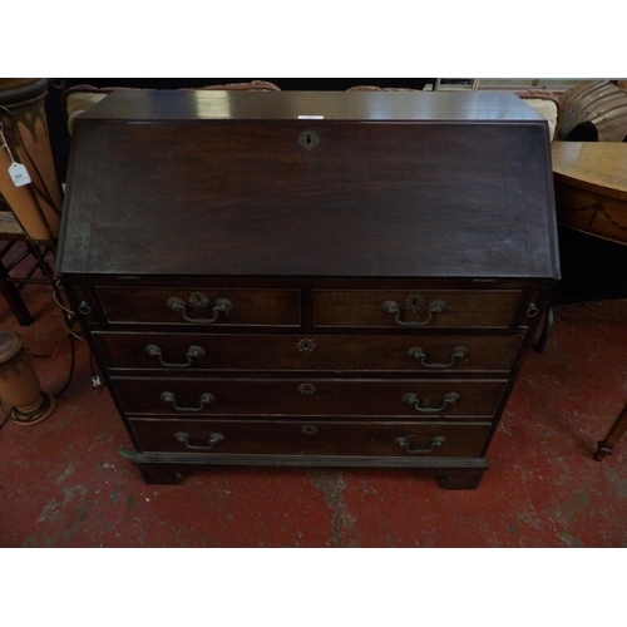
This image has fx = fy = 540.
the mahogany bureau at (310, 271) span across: 96 cm.
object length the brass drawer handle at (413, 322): 12 cm.
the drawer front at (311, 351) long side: 86 cm.
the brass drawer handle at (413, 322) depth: 106 cm.
